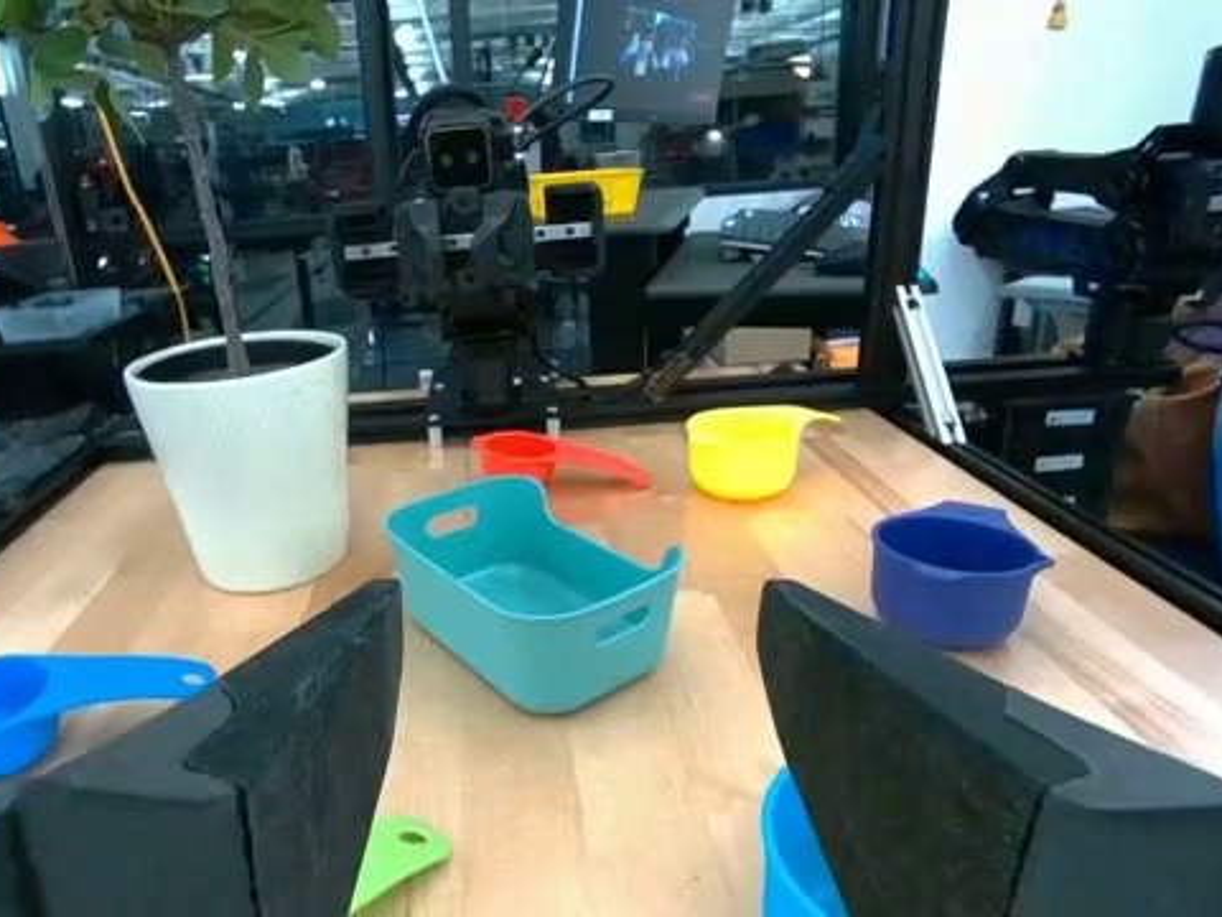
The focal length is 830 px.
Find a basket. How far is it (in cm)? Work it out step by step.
Position in the image: (533, 592)
Endpoints: (386, 529), (664, 656)
Size in pixels = √((664 − 386)² + (656 − 529)²) = 306 px
Real size ≈ 16.8 cm
Depth = focal length × real size / size in pixels = 830 × 16.8 / 306 = 45.6 cm
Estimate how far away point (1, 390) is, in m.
2.702
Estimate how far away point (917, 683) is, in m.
0.075
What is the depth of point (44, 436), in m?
2.984
